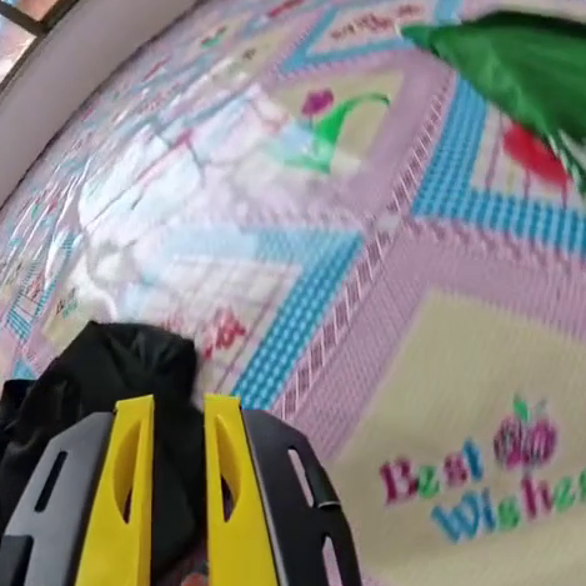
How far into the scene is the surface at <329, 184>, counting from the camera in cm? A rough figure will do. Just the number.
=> 47
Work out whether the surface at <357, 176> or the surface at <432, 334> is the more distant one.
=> surface at <357, 176>
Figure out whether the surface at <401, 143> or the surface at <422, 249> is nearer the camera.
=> surface at <422, 249>
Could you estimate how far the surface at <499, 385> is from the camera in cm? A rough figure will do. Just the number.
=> 27
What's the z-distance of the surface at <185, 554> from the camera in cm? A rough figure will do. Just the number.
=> 28
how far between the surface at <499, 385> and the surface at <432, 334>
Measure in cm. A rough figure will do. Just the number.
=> 7
